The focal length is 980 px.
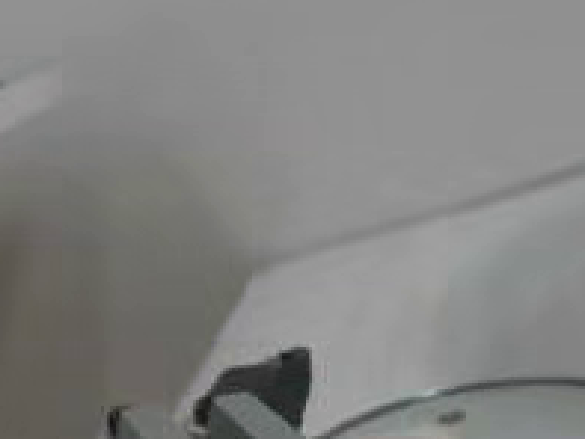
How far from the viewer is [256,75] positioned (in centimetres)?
76.7

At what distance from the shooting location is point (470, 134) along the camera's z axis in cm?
74.7

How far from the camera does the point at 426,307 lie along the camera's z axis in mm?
626

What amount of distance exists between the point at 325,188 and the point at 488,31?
18.2 cm

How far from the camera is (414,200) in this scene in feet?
2.550

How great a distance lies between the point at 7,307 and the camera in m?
0.893

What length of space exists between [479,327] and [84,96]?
15.48 inches

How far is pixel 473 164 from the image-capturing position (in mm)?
756

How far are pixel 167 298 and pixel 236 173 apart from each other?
13.0cm

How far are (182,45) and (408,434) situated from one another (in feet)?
1.300

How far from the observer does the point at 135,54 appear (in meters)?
0.782

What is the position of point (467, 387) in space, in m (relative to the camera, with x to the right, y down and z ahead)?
(0.092, 0.087, 0.508)

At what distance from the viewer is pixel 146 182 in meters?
0.821

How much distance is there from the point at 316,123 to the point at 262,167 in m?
0.058

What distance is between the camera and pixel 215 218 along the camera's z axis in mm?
820

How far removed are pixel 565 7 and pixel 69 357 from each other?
51.9cm

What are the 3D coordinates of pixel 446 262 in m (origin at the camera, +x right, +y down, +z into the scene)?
(0.109, 0.030, 0.679)

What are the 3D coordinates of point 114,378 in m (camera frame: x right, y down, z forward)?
(-0.149, 0.136, 0.899)
